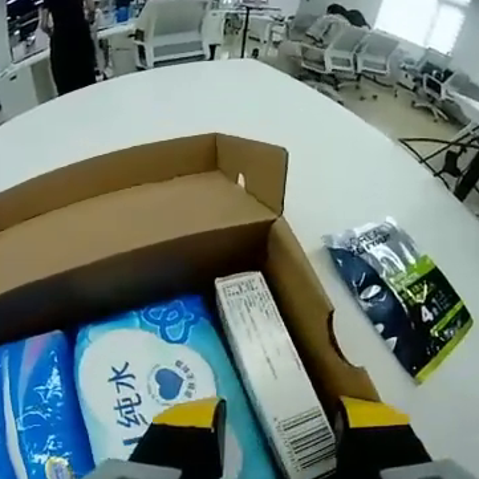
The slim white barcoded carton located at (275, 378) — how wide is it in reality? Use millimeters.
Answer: Approximately 30mm
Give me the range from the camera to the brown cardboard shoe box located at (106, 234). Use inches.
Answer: Approximately 5.6in
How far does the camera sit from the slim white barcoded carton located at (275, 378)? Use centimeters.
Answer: Approximately 12.7cm
